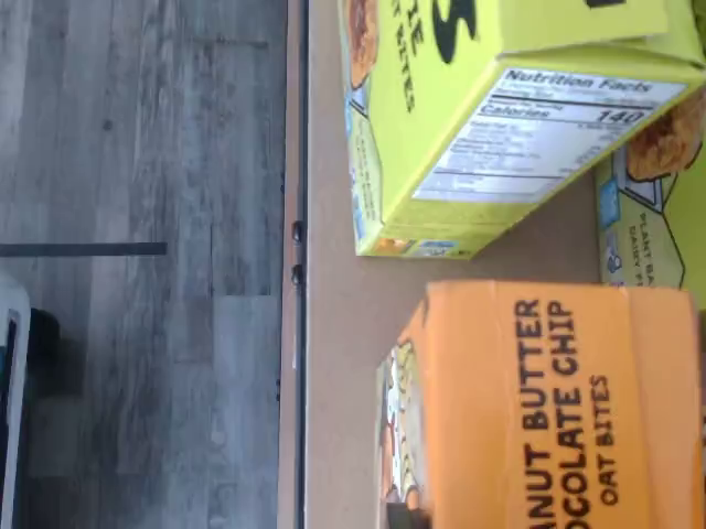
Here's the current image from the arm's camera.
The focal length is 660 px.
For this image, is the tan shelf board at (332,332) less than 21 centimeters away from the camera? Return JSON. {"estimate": false}
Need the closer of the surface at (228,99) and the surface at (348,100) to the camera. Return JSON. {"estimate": "surface at (348,100)"}
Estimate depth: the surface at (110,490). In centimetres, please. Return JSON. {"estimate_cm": 89.7}
